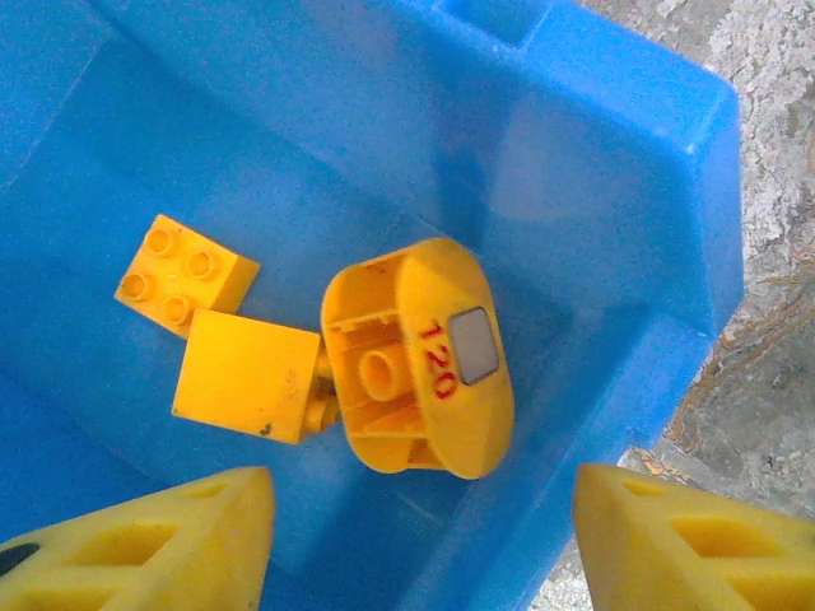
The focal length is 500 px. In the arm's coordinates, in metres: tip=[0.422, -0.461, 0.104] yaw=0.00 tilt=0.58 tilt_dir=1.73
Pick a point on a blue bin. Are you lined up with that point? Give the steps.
Blue bin: at (321, 134)
Spot straight below the gripper: (434, 462)
Error right in the image ≈ -0.033 m
Error up in the image ≈ 0.092 m
Image right, in the arm's axes = (cos(yaw), sin(yaw)) = (cos(0.00), sin(0.00)) = (1.000, 0.000)
Image up, in the arm's axes = (-sin(yaw), cos(yaw)) = (0.000, 1.000)
Move = error right · image right + error up · image up = -0.033 · (1.000, 0.000) + 0.092 · (0.000, 1.000) = (-0.033, 0.092) m
New position = tip + move = (0.422, -0.461) + (-0.033, 0.092) = (0.389, -0.369) m
Distance to move = √((-0.033)² + 0.092²) = 0.098 m
Lined up (within 0.02 m)? 0.098 ≥ 0.02, so no
